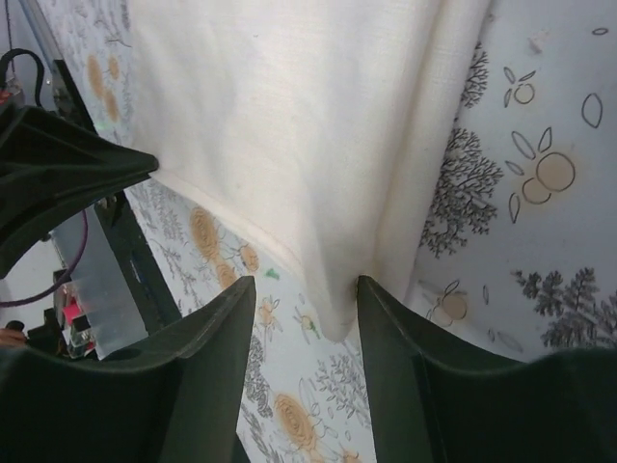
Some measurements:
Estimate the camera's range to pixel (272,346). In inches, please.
9.9
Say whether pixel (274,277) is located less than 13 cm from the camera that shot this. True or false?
false
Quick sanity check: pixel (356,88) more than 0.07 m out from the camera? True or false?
true
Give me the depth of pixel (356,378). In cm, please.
19.8
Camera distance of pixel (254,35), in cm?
18.1
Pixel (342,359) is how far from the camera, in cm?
20.2
